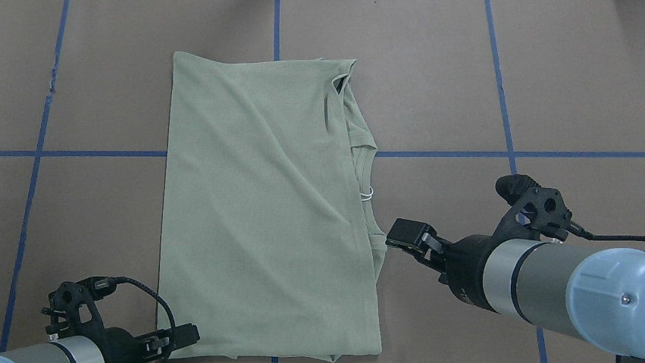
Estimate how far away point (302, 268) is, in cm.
82.1
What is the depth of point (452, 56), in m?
0.975
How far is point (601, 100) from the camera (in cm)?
94.0
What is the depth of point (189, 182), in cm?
86.3
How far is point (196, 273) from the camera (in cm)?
80.8
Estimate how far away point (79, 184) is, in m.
0.874
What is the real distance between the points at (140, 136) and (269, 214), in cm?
26.4
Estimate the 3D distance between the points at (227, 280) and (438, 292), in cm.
32.6
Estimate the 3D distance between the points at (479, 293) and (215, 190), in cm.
47.0
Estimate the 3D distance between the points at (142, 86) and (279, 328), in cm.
49.2
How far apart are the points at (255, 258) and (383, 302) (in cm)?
20.7
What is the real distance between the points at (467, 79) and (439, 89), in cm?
6.4
